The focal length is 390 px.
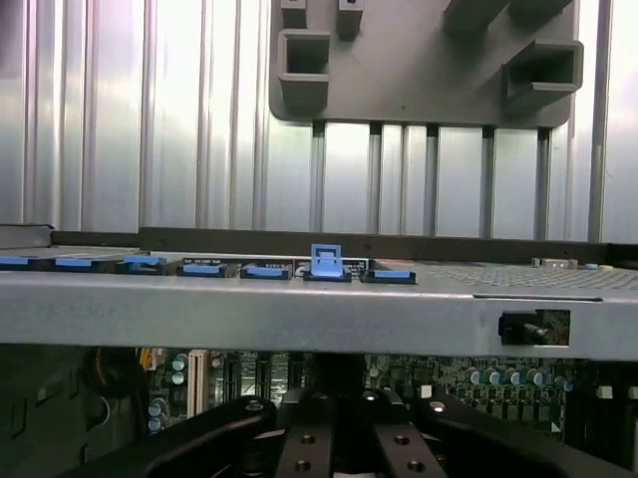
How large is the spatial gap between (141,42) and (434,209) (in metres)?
0.232

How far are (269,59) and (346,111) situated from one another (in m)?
0.064

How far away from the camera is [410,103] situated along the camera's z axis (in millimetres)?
267

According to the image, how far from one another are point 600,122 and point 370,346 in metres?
0.279

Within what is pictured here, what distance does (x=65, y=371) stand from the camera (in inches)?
7.01

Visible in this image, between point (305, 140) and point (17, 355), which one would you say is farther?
point (305, 140)

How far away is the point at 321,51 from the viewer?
9.43 inches

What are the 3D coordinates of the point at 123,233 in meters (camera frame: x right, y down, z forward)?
(-0.131, -0.007, 0.263)

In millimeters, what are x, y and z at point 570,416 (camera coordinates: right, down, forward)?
(167, 115, 257)

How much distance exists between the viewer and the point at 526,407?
25.3 cm

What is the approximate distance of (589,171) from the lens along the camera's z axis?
0.908ft

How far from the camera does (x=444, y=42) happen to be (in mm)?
266

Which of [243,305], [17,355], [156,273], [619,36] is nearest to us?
[243,305]

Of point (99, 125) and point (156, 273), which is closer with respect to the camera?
point (156, 273)

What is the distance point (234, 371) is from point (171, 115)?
0.177 meters

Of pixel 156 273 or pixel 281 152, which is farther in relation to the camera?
pixel 281 152

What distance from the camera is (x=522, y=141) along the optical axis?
0.275m

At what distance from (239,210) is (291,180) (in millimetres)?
41

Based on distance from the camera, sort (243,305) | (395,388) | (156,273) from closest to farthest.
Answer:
(243,305)
(156,273)
(395,388)

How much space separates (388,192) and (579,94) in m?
0.155

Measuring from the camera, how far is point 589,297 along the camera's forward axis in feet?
0.354

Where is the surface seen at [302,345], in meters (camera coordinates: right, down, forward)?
(-0.004, 0.027, 0.103)

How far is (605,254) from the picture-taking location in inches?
10.27
